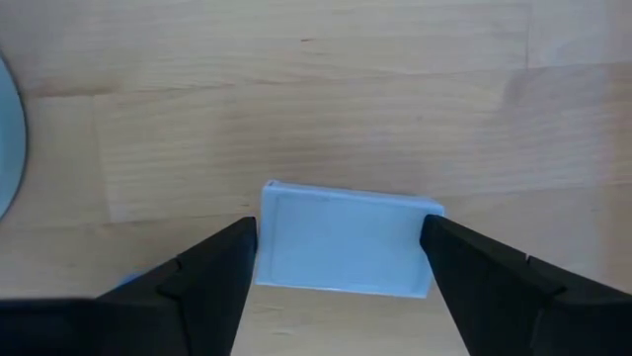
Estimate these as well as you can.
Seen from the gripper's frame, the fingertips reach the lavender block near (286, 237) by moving 0.020 metres left, 0.002 metres down and 0.002 metres back.
